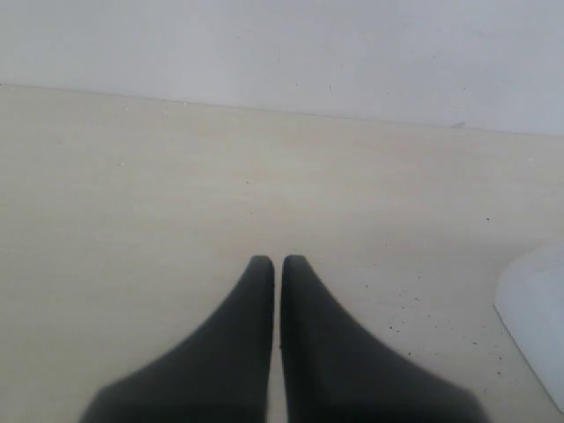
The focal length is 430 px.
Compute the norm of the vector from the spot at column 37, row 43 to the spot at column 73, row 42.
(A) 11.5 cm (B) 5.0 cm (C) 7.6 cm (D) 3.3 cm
(B)

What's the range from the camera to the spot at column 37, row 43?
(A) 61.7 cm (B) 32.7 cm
(A)

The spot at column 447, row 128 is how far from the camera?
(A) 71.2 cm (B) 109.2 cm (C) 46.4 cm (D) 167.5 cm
(A)

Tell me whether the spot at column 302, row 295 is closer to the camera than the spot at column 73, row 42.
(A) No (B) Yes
(B)

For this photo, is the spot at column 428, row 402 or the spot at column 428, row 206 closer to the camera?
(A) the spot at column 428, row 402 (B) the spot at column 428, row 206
(A)

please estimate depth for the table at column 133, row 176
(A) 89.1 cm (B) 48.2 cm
(B)

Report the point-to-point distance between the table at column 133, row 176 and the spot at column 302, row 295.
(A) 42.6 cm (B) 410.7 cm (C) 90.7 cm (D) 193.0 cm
(A)

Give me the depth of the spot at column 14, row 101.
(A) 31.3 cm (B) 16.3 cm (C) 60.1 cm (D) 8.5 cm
(C)

